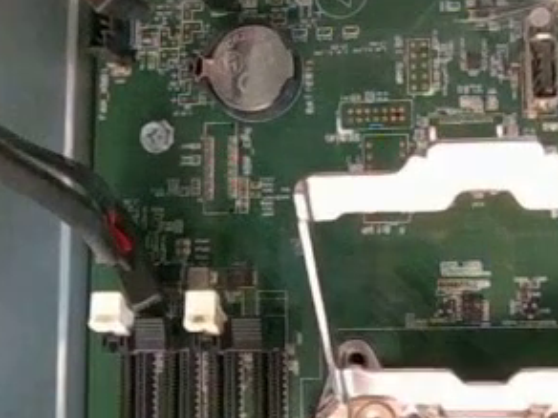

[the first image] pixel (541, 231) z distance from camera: 0.160 metres
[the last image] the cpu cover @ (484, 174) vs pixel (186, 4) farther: pixel (186, 4)
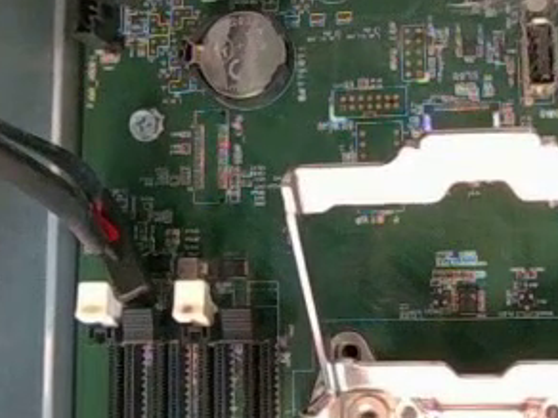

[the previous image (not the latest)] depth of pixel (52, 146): 0.177 metres
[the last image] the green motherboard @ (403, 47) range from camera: 0.167 metres
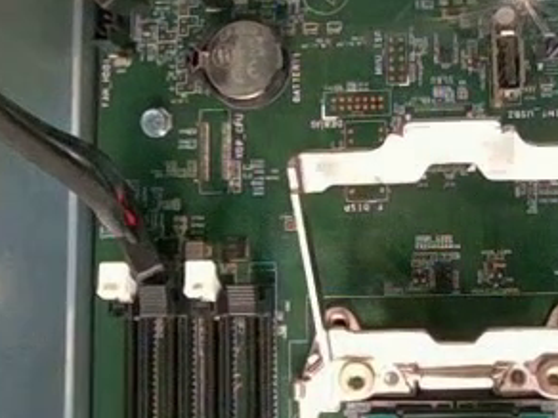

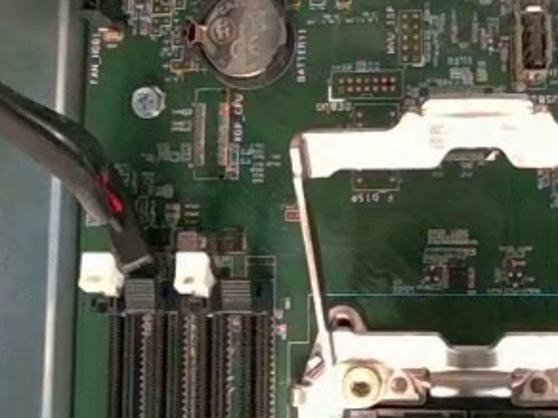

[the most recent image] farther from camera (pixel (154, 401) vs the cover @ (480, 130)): pixel (154, 401)
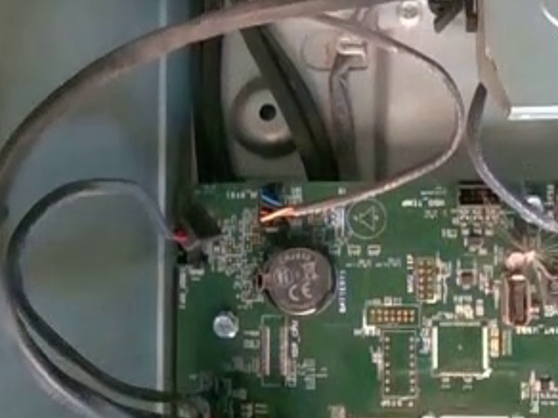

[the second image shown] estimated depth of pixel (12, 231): 0.163 metres
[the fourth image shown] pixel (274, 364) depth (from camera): 0.173 metres
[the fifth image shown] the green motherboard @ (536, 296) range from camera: 0.220 metres
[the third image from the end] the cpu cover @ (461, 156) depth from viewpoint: 0.133 metres
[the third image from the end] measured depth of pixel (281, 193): 0.192 metres
